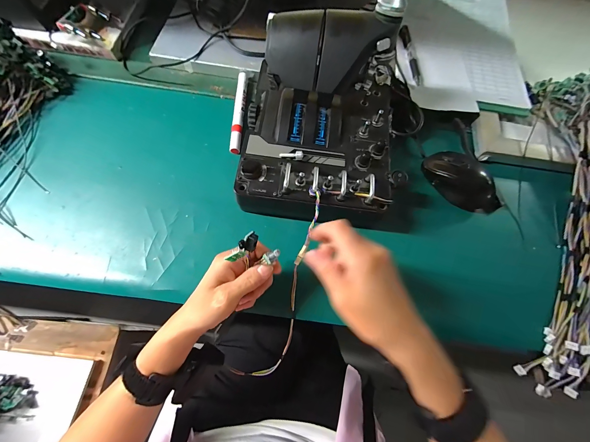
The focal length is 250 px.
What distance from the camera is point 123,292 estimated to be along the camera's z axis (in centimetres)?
28.9

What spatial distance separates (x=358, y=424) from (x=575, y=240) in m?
0.402

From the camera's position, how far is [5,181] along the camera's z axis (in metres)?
0.328

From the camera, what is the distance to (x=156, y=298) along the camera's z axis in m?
0.300

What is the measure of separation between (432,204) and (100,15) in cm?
58.9

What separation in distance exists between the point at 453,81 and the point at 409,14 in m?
0.163

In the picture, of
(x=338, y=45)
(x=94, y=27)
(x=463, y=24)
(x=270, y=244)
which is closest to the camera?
(x=338, y=45)

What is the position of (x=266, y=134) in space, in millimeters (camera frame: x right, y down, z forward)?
(-37, -109, 319)

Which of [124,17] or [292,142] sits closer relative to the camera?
[292,142]

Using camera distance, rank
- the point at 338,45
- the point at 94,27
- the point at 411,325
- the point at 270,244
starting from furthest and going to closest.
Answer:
the point at 94,27, the point at 270,244, the point at 338,45, the point at 411,325

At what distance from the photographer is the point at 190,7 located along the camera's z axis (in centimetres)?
44.3

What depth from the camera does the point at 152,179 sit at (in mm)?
343

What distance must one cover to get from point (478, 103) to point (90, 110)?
0.594 meters

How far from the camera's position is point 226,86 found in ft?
1.337

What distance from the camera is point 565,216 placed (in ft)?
1.160

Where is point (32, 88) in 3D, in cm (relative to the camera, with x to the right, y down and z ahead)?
(-37.5, -18.9, 36.1)

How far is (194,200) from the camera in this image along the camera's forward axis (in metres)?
0.331

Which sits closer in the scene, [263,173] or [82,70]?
[263,173]

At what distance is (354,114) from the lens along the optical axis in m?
0.337

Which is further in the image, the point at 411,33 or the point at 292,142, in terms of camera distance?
the point at 411,33

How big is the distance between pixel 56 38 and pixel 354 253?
542 mm

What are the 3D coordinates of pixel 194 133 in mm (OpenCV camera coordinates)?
(-149, -129, 372)

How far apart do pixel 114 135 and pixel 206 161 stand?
14.2 cm
